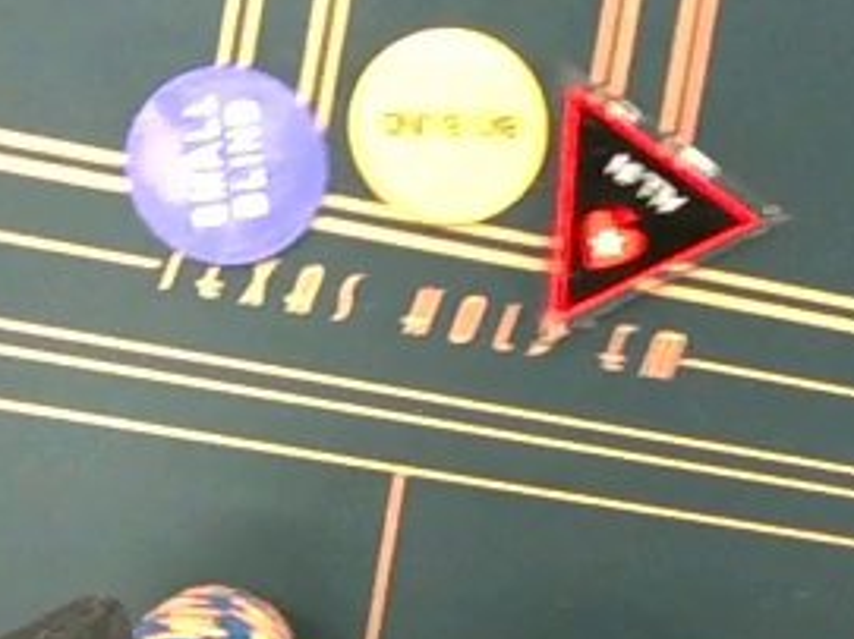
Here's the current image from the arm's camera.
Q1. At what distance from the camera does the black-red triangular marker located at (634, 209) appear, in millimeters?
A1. Its depth is about 313 millimeters.

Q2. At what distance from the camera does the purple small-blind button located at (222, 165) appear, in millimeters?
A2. Its depth is about 301 millimeters.

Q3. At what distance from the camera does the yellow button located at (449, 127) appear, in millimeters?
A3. Its depth is about 308 millimeters.

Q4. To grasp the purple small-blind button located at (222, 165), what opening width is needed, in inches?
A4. Around 2 inches, I'd say.

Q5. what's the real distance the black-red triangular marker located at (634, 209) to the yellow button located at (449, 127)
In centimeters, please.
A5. My estimate is 5 centimeters.

